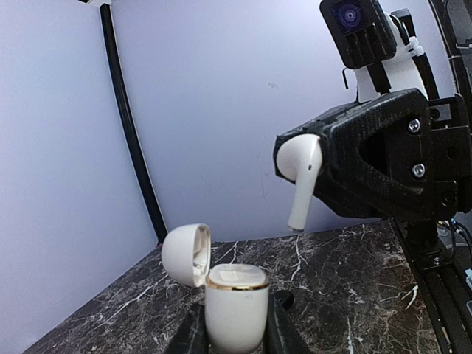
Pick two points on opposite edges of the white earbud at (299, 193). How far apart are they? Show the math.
True size ≈ 3.1 cm
Edge pixels: (299, 135), (299, 230)
Apparent size = 230 - 135 = 95 px
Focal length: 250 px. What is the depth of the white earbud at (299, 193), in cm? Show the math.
Distance = focal length · true size / apparent size = 250 · 3.1 / 95 = 8.2 cm
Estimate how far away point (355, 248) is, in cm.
47.4
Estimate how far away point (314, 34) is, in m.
0.555
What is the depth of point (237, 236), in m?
0.784
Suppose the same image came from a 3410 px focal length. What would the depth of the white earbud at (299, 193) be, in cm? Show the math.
Distance = focal length · true size / apparent size = 3410 · 3.1 / 95 = 111.3 cm
